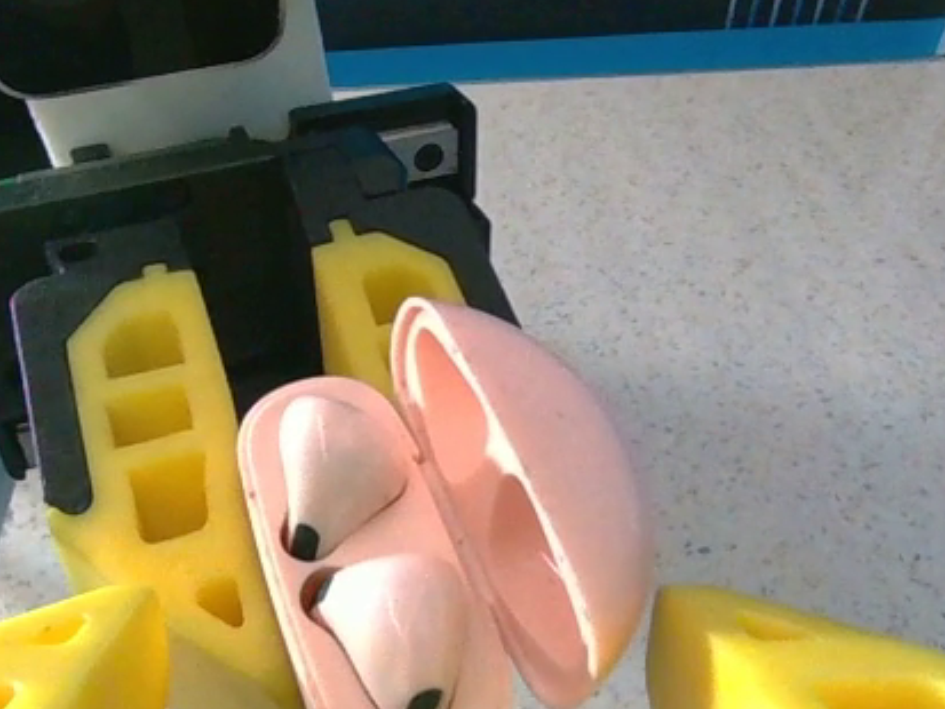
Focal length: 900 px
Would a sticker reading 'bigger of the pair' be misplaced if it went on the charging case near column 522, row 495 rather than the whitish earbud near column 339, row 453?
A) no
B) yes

A) no

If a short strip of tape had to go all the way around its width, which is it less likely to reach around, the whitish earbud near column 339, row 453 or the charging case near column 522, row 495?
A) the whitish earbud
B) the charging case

B) the charging case

